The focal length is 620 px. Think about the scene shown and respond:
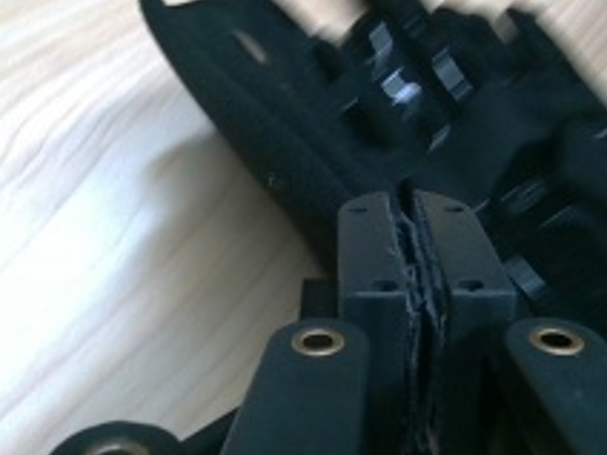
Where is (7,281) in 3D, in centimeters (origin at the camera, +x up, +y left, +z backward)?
(-1.3, 6.7, -14.7)

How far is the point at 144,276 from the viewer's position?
6.14 inches

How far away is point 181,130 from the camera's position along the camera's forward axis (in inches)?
7.21

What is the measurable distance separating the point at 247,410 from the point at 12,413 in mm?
89

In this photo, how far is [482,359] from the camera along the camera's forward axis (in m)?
0.082

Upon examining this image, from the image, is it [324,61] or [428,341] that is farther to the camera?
[324,61]

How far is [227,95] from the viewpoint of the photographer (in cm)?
14.2

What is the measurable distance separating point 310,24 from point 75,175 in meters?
0.102

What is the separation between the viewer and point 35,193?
6.34 inches

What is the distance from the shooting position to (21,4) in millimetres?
193

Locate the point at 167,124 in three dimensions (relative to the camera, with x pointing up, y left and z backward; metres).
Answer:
(0.029, 0.038, -0.183)

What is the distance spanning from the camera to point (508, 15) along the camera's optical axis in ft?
0.788

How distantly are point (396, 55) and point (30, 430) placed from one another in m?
0.158

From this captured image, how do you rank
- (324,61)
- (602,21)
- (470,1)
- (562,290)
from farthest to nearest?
(602,21)
(470,1)
(324,61)
(562,290)

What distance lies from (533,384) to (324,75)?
150 mm

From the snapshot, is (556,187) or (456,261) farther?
(556,187)

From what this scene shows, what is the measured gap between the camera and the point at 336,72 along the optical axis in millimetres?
199

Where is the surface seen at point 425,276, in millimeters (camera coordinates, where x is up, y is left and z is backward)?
(-7, -19, -93)

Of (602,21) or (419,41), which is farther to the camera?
(602,21)

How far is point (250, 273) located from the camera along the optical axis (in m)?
0.164

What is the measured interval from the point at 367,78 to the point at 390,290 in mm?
131

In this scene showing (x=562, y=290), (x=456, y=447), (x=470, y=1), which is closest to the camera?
(x=456, y=447)

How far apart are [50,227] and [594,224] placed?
0.497 ft
